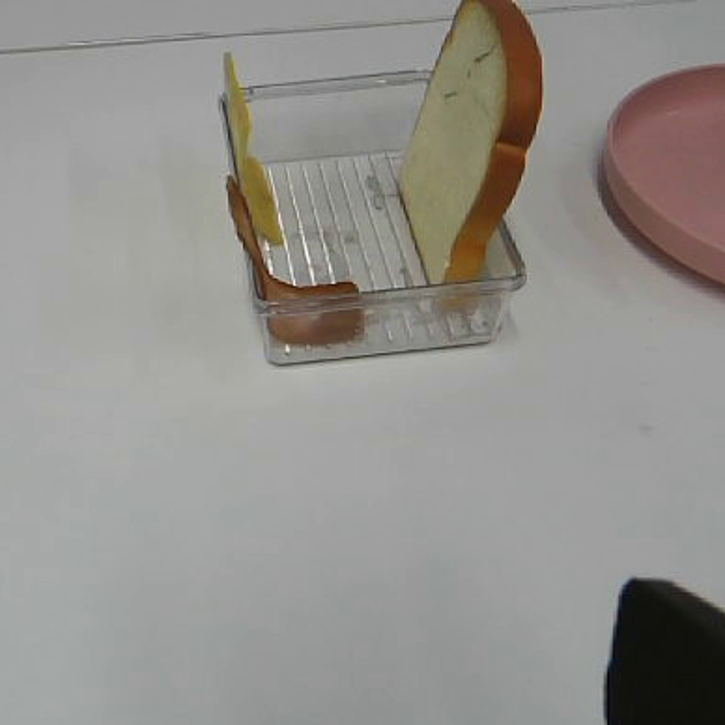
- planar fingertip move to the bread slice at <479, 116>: right 11.8 cm, then up 4.5 cm
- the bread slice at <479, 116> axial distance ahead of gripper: 36.4 cm
